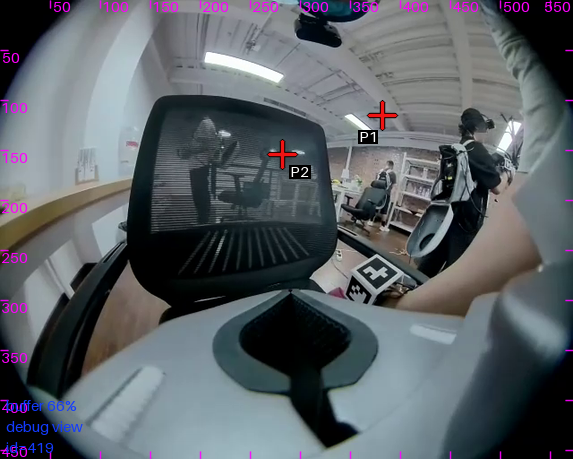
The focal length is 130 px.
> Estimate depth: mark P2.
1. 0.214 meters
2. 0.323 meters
2. 0.323 meters
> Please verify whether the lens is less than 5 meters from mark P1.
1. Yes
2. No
1. Yes
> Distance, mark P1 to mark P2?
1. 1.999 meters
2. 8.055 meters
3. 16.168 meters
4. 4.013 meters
4. 4.013 meters
